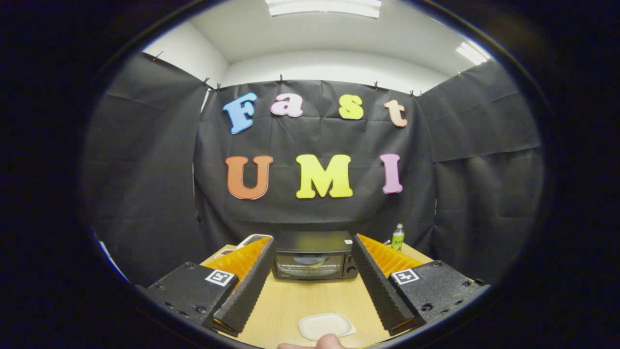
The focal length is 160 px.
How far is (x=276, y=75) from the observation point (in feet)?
3.790

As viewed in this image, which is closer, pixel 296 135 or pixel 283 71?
pixel 296 135

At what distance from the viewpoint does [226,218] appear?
88.2 centimetres

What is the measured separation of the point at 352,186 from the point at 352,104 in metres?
0.744

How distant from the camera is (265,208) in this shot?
90.7 centimetres

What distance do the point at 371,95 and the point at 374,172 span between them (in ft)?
2.652

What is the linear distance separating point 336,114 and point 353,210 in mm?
783

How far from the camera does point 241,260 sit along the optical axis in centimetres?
9.4

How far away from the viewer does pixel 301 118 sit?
1.043m

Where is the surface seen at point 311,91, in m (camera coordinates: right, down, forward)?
(-0.017, -0.819, 1.087)

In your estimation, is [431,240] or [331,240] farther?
[431,240]

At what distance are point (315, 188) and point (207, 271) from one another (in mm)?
902

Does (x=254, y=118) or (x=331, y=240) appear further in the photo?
(x=254, y=118)

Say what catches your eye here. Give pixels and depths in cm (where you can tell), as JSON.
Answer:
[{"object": "small bottle", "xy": [397, 237], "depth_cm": 64.9}, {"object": "small white tray", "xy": [324, 325]}, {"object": "toaster oven", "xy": [314, 255], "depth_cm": 48.6}]

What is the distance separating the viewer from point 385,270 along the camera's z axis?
0.263 ft

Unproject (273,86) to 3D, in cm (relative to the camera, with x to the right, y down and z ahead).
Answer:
(-33.9, -91.0, 107.9)

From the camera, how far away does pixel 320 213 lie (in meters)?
0.925

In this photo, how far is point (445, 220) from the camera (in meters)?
0.824
